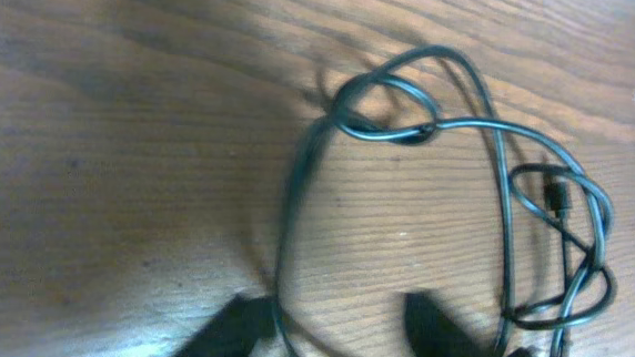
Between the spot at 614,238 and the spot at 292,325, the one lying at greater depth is the spot at 614,238.
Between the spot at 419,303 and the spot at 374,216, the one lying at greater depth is the spot at 374,216.
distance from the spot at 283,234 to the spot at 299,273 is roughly 1.7 cm
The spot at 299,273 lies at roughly 14.7 cm from the camera.
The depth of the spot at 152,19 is 12.7 cm.
